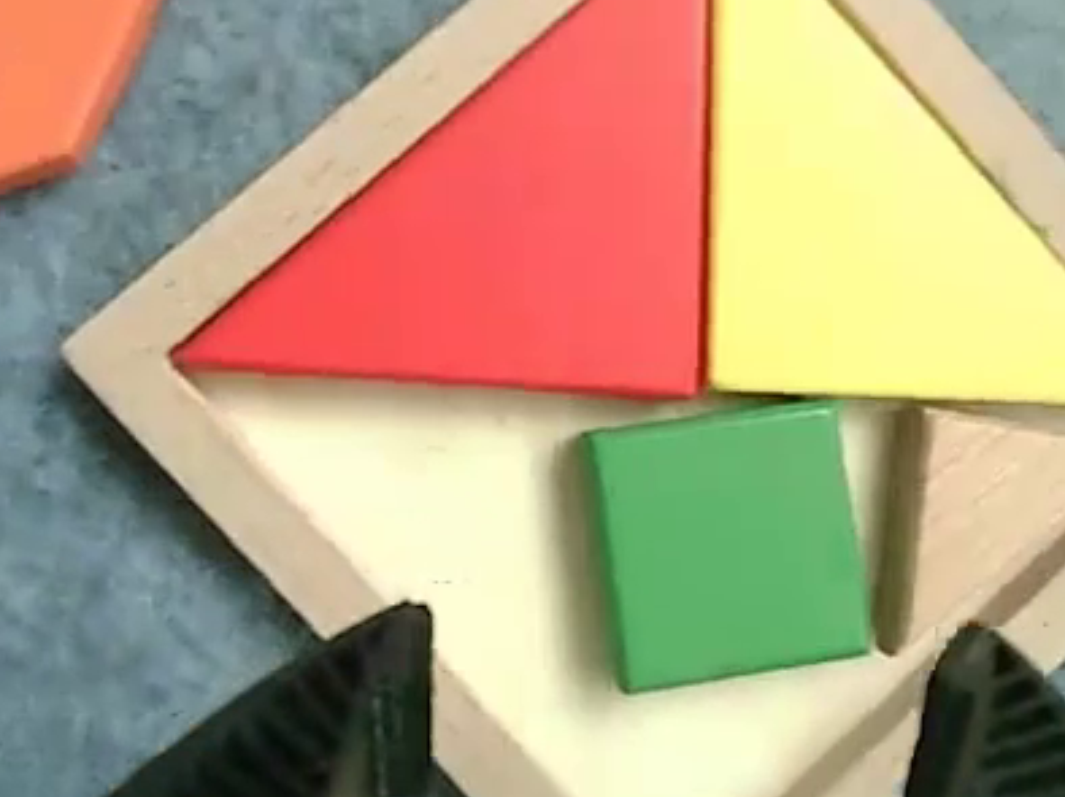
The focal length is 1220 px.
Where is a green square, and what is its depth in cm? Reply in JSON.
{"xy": [725, 544], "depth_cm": 16.4}
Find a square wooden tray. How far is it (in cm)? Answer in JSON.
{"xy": [406, 112], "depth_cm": 15.9}
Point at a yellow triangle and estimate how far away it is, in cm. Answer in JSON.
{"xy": [858, 239], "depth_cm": 16.7}
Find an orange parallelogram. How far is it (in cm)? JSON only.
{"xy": [17, 25], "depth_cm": 15.1}
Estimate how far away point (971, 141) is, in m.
0.17
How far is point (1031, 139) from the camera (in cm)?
17.3
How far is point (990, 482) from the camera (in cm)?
17.1
